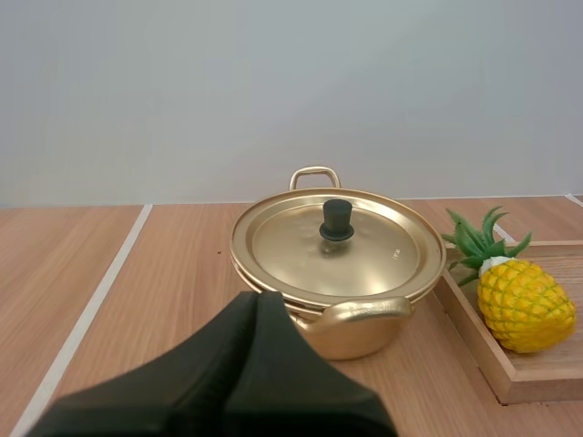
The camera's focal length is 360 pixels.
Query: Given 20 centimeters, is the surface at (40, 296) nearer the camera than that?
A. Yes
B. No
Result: B
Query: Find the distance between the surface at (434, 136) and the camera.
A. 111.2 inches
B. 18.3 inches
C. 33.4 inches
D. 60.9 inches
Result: B
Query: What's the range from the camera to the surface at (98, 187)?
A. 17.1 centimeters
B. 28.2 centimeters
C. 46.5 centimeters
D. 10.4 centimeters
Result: C
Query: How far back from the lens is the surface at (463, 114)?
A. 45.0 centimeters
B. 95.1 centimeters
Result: A
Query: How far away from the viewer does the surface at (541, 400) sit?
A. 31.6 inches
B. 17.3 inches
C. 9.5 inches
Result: C
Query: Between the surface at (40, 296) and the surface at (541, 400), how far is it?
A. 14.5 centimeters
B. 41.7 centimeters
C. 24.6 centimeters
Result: B
